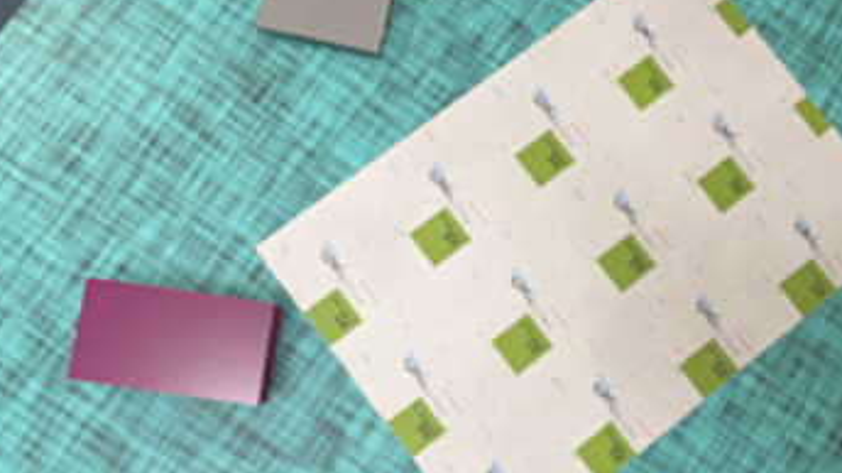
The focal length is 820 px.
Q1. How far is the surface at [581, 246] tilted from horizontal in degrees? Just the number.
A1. 0

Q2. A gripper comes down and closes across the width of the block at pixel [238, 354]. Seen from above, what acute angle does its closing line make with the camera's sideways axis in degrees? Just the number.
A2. 83

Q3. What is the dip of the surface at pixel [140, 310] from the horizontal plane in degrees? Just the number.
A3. 0

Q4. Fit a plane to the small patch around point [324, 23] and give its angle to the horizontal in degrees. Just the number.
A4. 0

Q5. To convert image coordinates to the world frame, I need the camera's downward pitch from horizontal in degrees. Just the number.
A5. 82

